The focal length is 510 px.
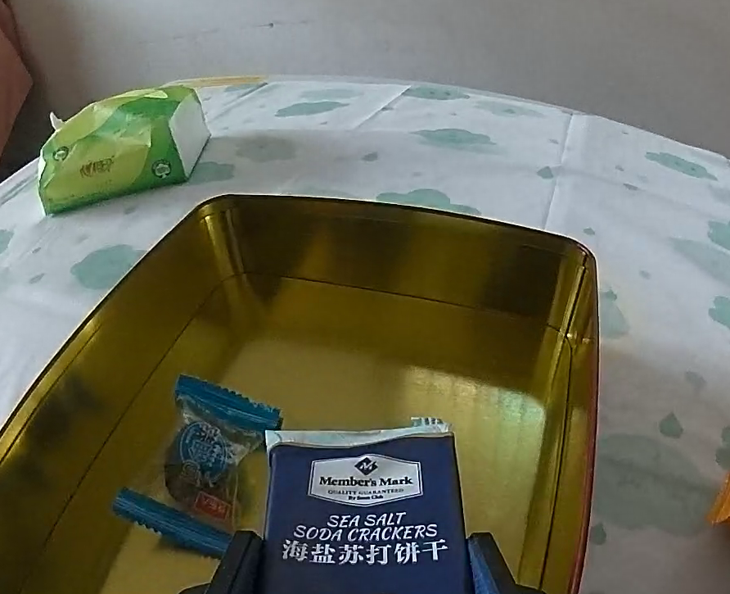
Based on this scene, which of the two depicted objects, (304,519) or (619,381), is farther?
(619,381)

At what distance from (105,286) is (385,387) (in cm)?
18.6

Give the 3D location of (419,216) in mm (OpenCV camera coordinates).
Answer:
(22, -34, 208)

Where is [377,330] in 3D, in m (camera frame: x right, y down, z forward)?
(0.006, 0.015, 0.226)

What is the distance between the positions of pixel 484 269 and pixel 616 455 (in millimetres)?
94

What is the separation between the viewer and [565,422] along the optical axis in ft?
0.547

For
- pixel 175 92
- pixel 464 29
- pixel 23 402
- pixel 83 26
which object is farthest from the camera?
pixel 83 26

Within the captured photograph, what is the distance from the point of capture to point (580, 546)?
0.314 feet

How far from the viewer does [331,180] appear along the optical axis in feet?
1.132

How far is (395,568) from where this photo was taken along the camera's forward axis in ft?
0.316

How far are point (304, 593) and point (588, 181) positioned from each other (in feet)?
1.100

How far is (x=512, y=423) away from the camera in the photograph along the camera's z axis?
18.4 centimetres

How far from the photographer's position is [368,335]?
0.735 ft

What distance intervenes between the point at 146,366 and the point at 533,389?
0.166 m

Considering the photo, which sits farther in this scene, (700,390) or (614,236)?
(614,236)

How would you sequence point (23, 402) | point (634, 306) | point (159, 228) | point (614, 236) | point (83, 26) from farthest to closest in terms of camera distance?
point (83, 26) → point (159, 228) → point (614, 236) → point (634, 306) → point (23, 402)

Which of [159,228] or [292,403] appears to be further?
[159,228]

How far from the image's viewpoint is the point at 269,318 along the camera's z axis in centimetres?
23.7

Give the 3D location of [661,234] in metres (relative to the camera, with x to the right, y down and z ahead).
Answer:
(0.187, -0.049, 0.284)

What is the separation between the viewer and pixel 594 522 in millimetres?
149

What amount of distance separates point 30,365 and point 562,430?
0.264m

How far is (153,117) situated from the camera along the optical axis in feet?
1.142

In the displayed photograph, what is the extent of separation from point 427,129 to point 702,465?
0.332 metres
